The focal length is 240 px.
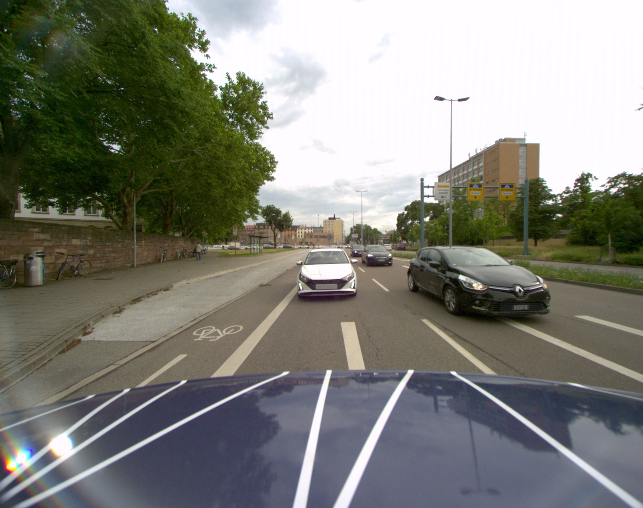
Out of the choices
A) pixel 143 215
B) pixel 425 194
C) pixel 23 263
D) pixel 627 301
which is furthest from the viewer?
pixel 425 194

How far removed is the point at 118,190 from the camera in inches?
492

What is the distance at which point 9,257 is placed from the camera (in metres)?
8.41

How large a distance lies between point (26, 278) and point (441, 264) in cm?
1256

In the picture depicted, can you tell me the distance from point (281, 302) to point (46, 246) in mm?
9767

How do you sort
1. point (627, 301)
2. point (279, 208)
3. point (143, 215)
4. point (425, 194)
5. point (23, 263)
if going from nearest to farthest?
point (627, 301) < point (23, 263) < point (143, 215) < point (425, 194) < point (279, 208)

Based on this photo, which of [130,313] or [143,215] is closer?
[130,313]

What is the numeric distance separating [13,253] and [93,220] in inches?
1828

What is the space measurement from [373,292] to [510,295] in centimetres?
439

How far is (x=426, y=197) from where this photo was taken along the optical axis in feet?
75.4

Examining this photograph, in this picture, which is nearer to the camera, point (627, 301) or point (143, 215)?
point (627, 301)

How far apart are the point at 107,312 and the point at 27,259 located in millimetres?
4951

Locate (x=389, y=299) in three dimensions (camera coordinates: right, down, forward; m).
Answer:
(2.04, 1.37, 7.14)

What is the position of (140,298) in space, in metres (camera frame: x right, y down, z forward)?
(-5.50, 1.37, 7.62)

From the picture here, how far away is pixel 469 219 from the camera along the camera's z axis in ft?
167

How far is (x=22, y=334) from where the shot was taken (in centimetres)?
467

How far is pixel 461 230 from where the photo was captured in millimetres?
51138

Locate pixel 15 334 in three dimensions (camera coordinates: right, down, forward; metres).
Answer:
(-5.60, 1.47, 4.68)

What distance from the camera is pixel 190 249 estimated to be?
27396 millimetres

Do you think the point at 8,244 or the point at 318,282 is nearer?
the point at 318,282

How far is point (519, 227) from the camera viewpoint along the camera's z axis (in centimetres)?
3601

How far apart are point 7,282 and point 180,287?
15.4 ft

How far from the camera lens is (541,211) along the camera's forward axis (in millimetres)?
34502
